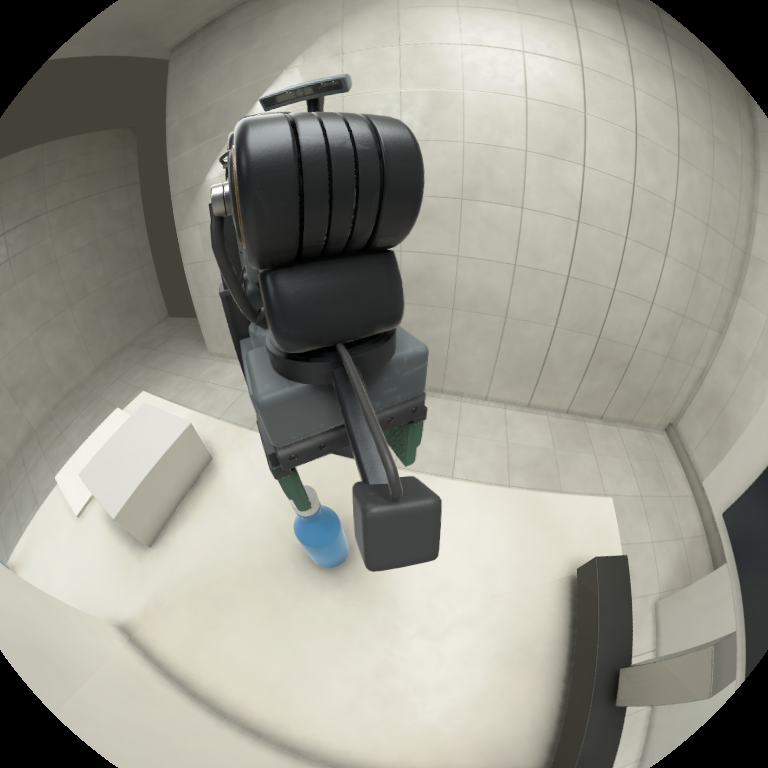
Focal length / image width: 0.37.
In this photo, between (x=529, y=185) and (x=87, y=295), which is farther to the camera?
(x=87, y=295)

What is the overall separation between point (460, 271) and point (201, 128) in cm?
201.9

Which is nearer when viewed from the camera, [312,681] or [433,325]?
[312,681]

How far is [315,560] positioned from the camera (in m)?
0.31

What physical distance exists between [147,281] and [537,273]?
4.43 m

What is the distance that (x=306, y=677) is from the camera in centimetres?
19.4

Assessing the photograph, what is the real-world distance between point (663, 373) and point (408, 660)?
2128 mm

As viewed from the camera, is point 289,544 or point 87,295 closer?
point 289,544

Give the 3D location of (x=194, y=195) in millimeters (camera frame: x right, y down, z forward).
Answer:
(-1362, -1355, 1377)

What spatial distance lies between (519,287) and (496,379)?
601mm

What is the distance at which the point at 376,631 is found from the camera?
0.826 ft

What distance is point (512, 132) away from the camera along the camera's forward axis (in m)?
0.83

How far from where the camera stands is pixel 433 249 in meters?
1.31

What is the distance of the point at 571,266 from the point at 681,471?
165.3cm

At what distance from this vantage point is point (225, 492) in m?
0.41

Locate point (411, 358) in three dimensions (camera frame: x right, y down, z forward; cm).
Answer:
(1.5, -1.3, 14.8)

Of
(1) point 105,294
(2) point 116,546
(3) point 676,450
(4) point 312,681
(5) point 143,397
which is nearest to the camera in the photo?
(4) point 312,681

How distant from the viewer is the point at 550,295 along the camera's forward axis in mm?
1261

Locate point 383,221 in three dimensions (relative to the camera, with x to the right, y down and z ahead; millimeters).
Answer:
(0, -62, 96)

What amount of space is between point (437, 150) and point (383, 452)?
4.838 ft

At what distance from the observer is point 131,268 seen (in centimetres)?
243.1

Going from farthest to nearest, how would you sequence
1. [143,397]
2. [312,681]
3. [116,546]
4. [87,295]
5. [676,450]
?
[87,295]
[676,450]
[143,397]
[116,546]
[312,681]

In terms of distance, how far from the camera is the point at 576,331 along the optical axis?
4.325 ft
